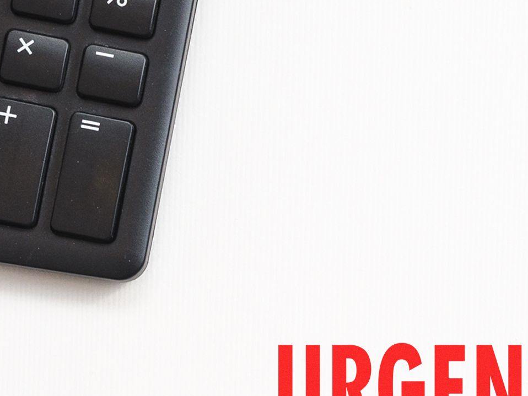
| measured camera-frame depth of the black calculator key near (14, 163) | 322 millimetres |
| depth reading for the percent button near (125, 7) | 323 millimetres |
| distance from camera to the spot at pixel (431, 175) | 337 millimetres |
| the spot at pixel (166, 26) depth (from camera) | 325 millimetres |
